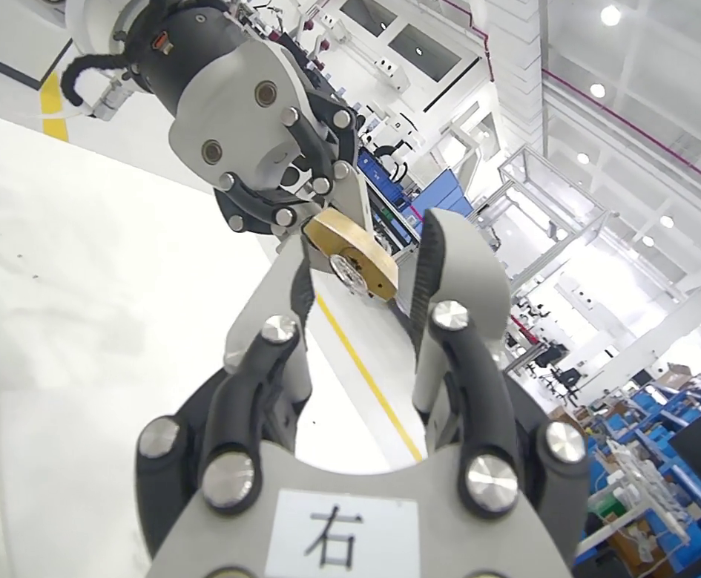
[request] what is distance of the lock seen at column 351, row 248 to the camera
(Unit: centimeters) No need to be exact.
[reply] 15 centimeters.
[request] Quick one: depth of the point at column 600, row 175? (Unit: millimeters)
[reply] 5270 millimeters.
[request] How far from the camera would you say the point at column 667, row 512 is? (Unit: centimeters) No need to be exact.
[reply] 196 centimeters.
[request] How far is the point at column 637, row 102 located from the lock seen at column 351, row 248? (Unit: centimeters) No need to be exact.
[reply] 558 centimeters.
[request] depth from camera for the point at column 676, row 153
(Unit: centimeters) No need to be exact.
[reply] 397 centimeters.
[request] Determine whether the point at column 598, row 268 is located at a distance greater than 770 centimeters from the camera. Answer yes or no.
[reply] No.
